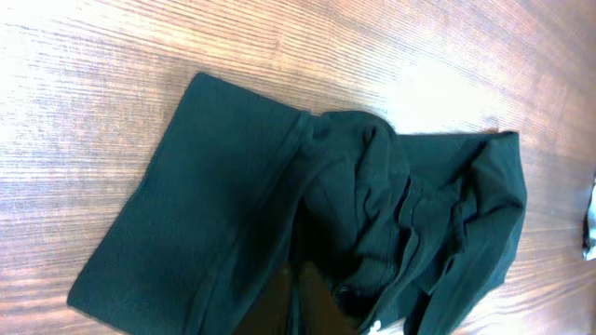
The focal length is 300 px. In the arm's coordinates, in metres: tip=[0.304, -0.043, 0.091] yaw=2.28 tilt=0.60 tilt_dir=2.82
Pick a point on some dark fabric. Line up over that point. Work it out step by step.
Dark fabric: at (277, 185)
Where the gripper would land: (211, 200)
Gap right in the image ≈ 0.039 m
Gap up in the image ≈ 0.006 m
Image right, in the arm's axes = (cos(yaw), sin(yaw)) = (cos(2.28), sin(2.28)) = (-0.651, 0.759)
Image up, in the arm's axes = (-sin(yaw), cos(yaw)) = (-0.759, -0.651)
Move = gap right · image right + gap up · image up = 0.039 · (-0.651, 0.759) + 0.006 · (-0.759, -0.651) = (-0.030, 0.026) m
Target = tip + move = (0.304, -0.043) + (-0.030, 0.026) = (0.274, -0.017) m
Distance to move = √((-0.030)² + 0.026²) = 0.040 m
Lined up already (within 0.02 m)? 0.040 ≥ 0.02, so no
